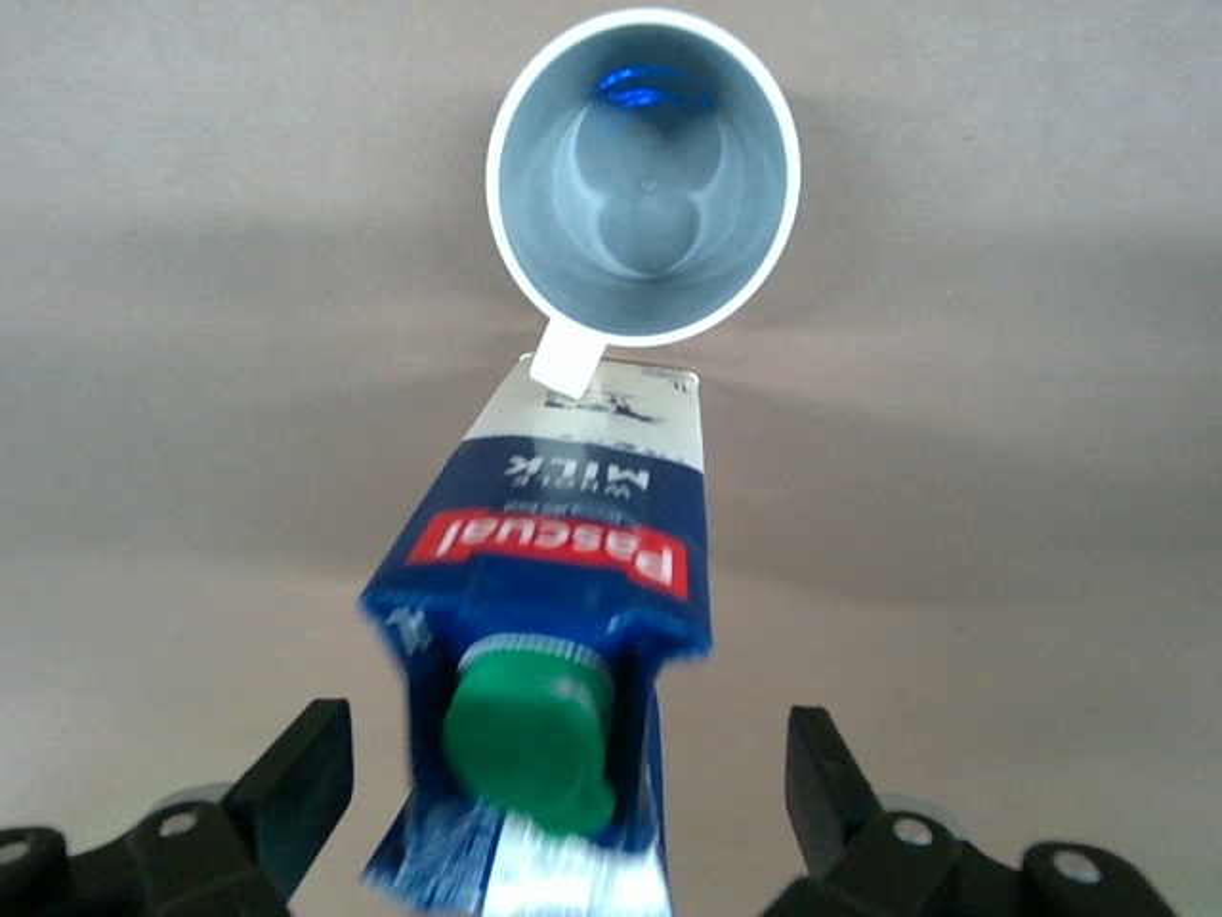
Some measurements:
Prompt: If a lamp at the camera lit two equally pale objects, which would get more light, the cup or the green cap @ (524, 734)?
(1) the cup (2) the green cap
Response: 2

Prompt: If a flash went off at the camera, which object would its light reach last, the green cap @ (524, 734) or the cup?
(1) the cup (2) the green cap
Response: 1

